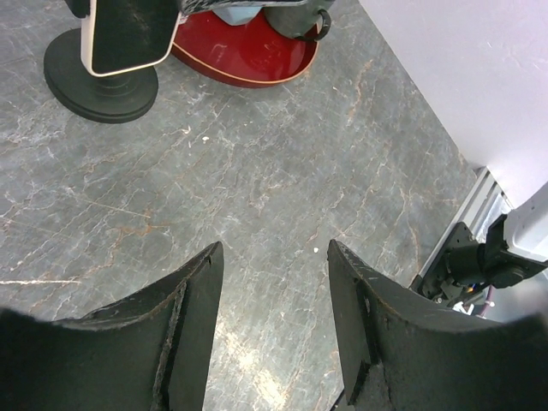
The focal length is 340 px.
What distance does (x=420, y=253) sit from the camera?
55.8 centimetres

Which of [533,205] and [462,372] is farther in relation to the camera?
[533,205]

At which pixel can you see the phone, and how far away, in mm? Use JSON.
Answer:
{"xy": [124, 34], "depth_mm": 249}

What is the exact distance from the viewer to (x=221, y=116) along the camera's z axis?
43.8 centimetres

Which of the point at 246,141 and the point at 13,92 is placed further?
the point at 246,141

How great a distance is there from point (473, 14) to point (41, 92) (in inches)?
27.69

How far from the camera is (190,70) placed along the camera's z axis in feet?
1.424

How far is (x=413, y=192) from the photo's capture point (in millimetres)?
597

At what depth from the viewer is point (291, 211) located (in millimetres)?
450

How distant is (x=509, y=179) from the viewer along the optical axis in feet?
2.434

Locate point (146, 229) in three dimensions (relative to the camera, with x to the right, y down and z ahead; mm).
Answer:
(-138, 24, 351)

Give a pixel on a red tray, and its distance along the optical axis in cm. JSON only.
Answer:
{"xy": [248, 56], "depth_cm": 48.7}

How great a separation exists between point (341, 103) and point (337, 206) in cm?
19.1

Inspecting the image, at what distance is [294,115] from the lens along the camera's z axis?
504mm

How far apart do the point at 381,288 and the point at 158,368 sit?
0.190 ft

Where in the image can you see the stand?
(98, 81)

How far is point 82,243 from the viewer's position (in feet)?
1.041

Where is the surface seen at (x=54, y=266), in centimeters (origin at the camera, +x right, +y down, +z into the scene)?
(-20.4, 5.5, 30.1)

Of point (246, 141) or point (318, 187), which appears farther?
point (318, 187)

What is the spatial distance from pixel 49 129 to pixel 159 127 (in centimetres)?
10.9
